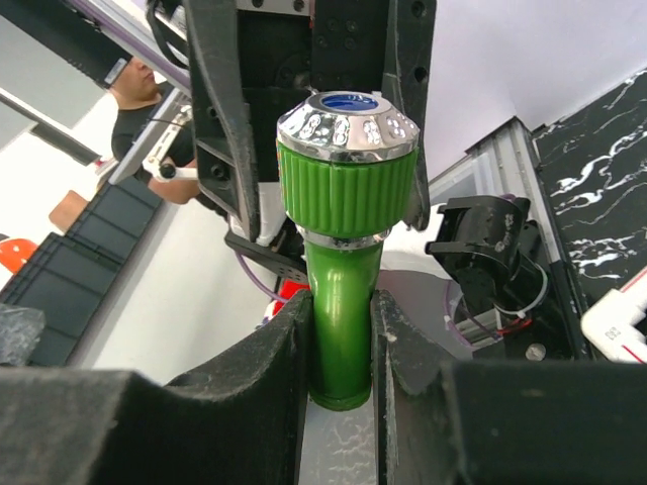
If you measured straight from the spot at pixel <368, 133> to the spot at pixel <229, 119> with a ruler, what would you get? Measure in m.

Best guess: 0.096 m.

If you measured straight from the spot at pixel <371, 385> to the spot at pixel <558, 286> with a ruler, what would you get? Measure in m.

Best guess: 0.385 m.

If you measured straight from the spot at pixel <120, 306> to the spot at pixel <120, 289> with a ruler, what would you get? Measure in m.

Best guess: 0.071 m.

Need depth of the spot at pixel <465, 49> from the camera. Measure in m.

About 0.588 m.

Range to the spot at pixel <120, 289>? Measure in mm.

1874 mm from the camera.

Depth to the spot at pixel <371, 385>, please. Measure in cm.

Approximately 13.4 cm.

